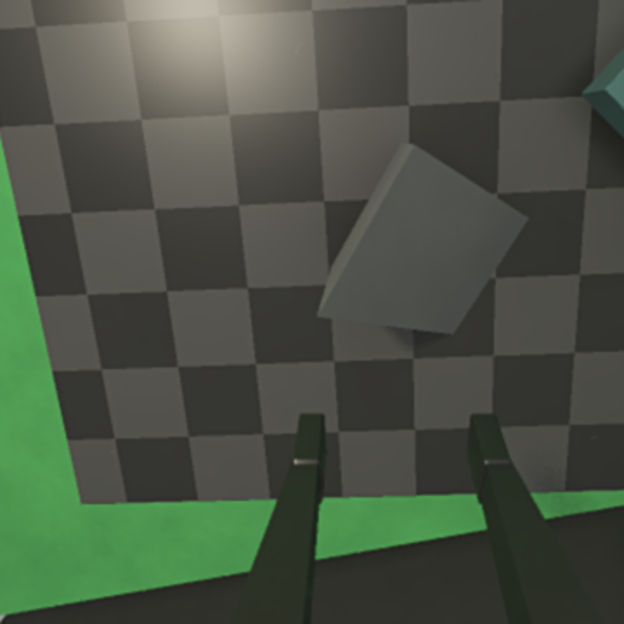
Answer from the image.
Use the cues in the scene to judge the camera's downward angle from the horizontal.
72 degrees

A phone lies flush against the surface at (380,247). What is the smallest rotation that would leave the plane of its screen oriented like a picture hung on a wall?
41 degrees

